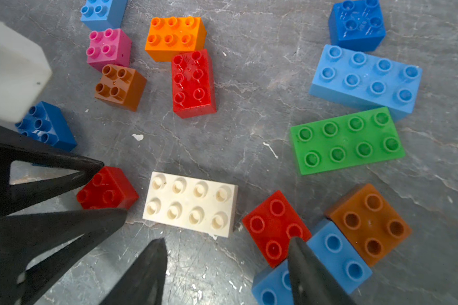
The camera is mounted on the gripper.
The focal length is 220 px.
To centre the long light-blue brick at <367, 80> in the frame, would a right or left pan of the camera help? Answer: right
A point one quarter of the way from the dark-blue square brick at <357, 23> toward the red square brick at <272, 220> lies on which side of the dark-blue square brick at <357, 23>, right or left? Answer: left
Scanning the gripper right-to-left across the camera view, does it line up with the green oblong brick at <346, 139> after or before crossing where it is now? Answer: before
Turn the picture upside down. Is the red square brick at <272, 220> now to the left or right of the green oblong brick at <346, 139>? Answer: right
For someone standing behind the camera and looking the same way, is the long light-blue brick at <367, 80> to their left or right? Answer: right
